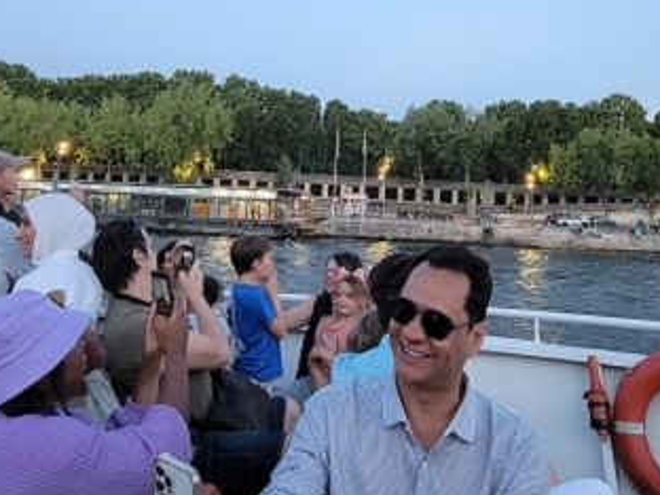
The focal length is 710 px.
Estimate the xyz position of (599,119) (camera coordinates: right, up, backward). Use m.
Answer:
(26.80, 12.70, -67.98)

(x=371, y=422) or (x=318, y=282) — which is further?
(x=318, y=282)

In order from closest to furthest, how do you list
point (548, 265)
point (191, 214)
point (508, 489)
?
point (508, 489)
point (548, 265)
point (191, 214)

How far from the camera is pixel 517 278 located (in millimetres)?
29987

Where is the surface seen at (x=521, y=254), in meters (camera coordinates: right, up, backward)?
(11.29, -0.39, -41.32)

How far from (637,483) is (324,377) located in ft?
6.16

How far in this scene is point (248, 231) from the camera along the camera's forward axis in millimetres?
41785

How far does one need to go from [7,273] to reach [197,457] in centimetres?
119

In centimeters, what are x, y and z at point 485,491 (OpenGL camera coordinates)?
(41, -63, -189)

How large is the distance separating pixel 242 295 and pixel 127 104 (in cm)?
7064

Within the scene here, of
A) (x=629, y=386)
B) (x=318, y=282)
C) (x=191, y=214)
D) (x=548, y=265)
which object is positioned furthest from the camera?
(x=191, y=214)

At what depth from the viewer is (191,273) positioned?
3306mm

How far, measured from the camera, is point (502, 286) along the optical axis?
27010mm

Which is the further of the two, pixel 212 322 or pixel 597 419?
pixel 597 419

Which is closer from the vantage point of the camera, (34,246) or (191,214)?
(34,246)

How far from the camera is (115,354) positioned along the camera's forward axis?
2.66 meters

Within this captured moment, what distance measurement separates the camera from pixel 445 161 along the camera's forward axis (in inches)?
2725

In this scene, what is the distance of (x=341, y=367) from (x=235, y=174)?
68.4m

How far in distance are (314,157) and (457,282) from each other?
72123 mm

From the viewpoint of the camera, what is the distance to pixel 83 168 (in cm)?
6761

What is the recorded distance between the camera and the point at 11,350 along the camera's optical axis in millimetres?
1758

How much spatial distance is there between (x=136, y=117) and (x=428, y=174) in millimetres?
29064

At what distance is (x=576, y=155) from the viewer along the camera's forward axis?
60877 mm
